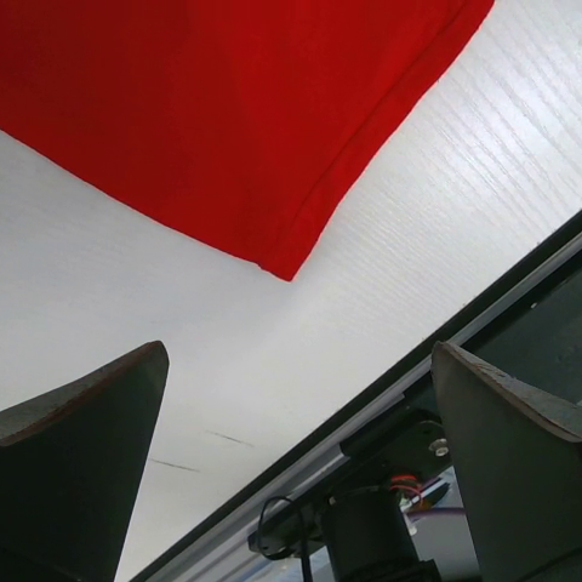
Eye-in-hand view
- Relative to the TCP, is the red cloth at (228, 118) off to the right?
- no
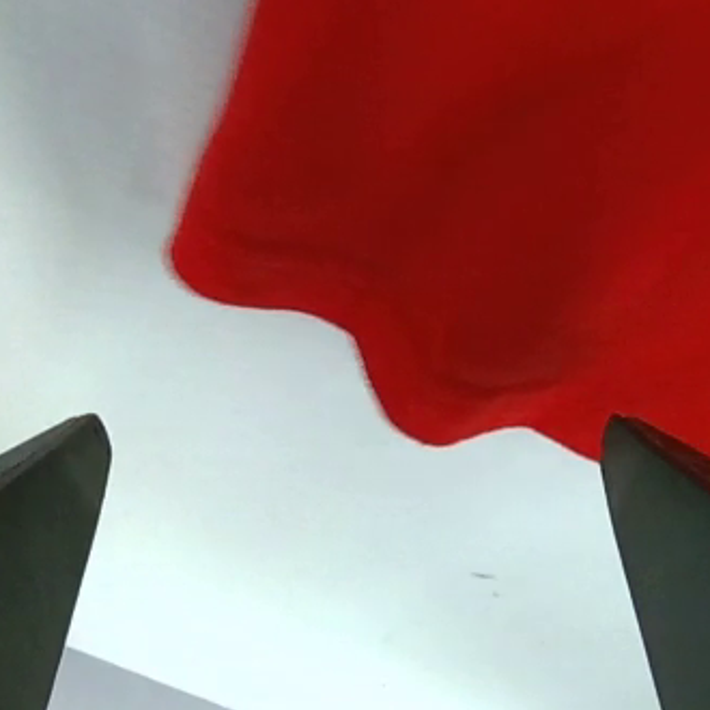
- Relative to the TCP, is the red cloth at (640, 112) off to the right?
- yes
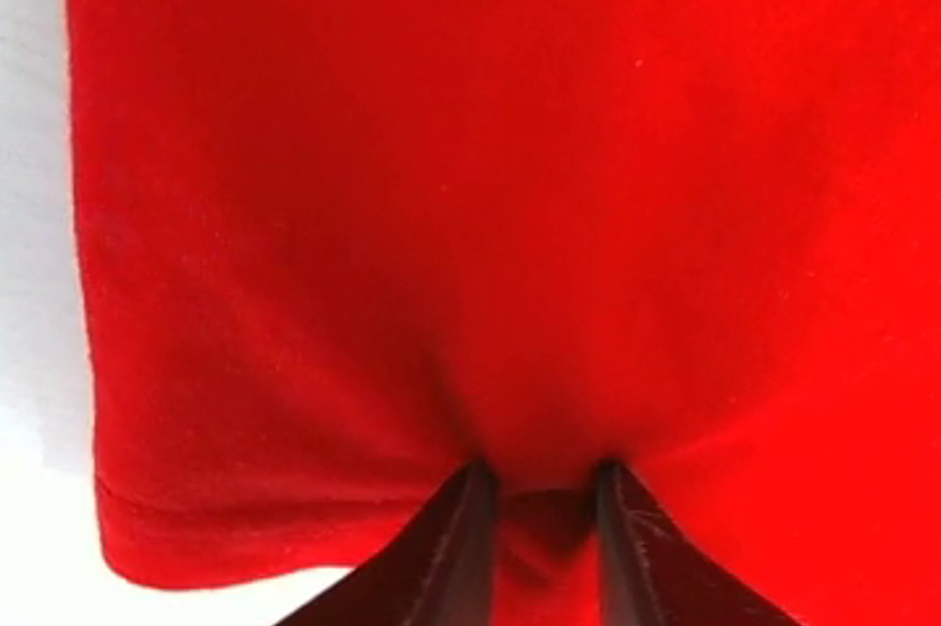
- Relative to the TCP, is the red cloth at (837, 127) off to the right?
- yes
